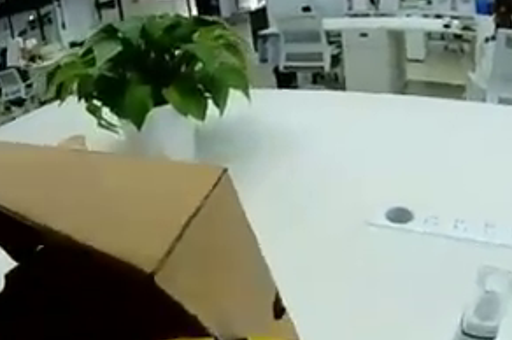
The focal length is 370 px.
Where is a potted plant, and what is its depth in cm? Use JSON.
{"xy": [148, 76], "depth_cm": 60.2}
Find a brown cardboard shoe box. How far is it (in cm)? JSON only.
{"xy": [135, 251], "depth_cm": 8.8}
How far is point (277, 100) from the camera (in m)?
1.041
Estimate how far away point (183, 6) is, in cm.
569.5
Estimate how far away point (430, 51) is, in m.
4.762
